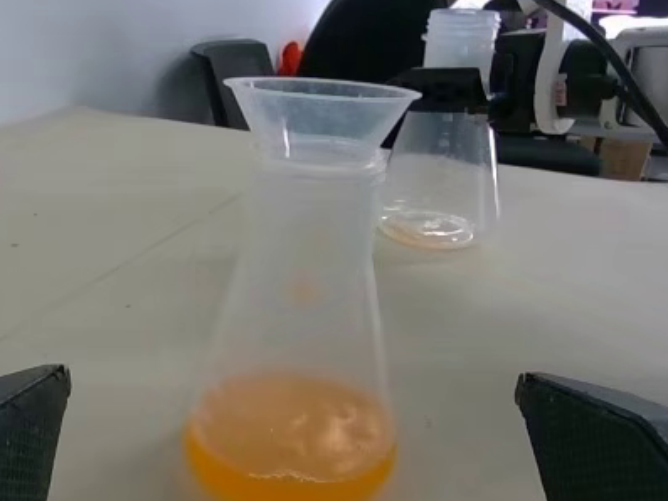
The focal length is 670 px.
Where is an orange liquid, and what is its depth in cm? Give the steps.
Location: (288, 448)
Edges: (185, 447), (394, 447)
Span in pixels = 394 - 185 = 209 px
Real span ~ 8.2 cm
Distance = focal length * real span / span in pixels = 670 * 8.2 / 209 = 26.3 cm
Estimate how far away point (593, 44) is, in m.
0.356
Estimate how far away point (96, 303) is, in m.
0.397
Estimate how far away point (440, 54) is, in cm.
39.6
